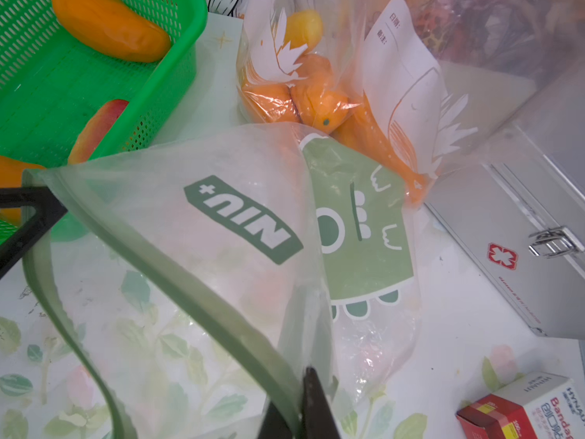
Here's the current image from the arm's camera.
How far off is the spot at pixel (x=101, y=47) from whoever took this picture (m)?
Around 0.369 m
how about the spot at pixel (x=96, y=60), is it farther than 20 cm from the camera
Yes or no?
Yes
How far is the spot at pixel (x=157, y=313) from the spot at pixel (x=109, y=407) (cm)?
Around 9.9 cm
